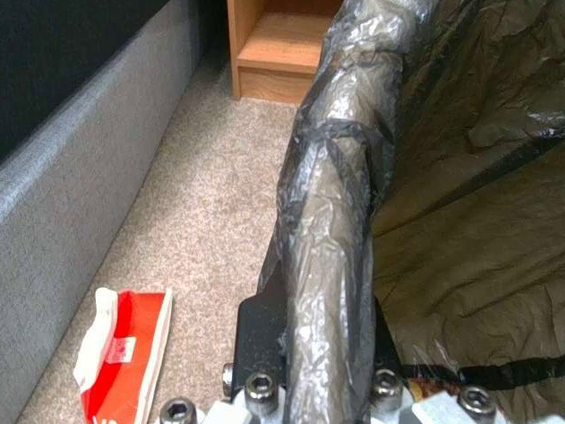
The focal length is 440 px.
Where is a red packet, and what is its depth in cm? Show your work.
Location: (123, 346)
Edge pixels: (80, 349), (159, 369)
Size in the image = √((159 - 80)² + (369 - 349)²) = 81 px
Physical size ≈ 10.1 cm
Depth = focal length × physical size / size in the image = 440 × 10.1 / 81 = 54.9 cm
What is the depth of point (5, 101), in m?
0.476
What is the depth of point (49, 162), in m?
0.522
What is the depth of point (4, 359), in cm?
49.7
